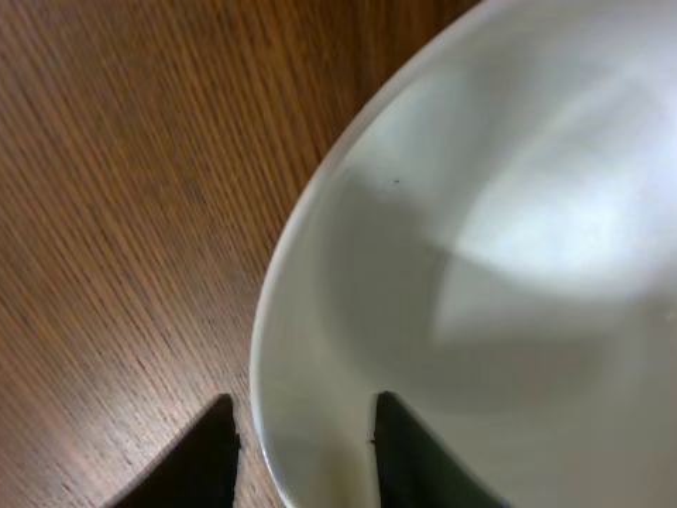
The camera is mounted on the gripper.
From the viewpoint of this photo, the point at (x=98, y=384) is 11.6 cm away.
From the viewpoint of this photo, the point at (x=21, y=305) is 10.5 cm away.
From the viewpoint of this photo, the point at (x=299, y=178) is 10.1 cm away.
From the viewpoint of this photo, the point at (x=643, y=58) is 9.0 cm away.
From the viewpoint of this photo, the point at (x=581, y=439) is 11.9 cm away.
